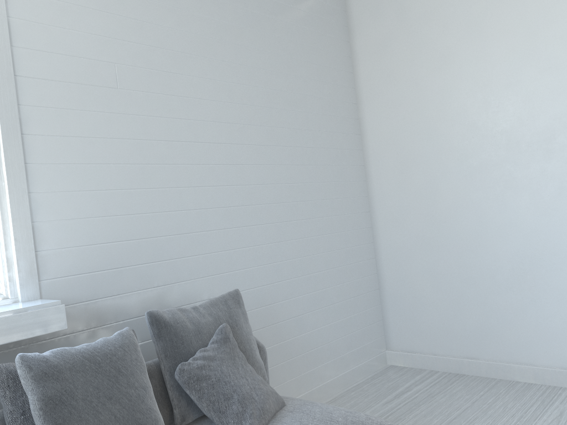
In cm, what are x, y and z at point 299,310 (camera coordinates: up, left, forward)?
(-70, -12, 384)

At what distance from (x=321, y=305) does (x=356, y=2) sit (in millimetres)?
2818

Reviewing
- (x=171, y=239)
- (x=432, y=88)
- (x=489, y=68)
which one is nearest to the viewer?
(x=171, y=239)

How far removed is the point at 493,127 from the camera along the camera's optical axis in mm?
3845

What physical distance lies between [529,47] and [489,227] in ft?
4.52

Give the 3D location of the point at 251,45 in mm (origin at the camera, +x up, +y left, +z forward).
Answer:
(1329, 244, 3700)

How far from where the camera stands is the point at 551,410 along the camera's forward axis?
327 centimetres

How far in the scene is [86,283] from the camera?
2.63 m

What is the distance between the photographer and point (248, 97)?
3.63 meters

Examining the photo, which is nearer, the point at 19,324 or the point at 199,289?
the point at 19,324

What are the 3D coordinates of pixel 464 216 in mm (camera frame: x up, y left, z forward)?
(39, -1498, 4056)

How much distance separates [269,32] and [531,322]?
3.03 meters

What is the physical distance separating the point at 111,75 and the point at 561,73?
3056 mm

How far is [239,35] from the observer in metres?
3.62

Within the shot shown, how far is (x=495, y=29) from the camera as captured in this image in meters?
3.77

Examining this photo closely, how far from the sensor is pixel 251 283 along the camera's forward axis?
3.50 meters

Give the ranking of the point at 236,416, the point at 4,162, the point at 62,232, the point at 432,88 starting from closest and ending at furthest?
the point at 236,416
the point at 4,162
the point at 62,232
the point at 432,88

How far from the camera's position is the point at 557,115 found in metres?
3.54

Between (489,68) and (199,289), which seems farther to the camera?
(489,68)

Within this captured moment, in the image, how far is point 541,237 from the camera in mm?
3675

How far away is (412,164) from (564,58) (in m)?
1.37

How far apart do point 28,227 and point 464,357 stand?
11.4 feet

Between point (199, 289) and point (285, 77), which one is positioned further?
point (285, 77)
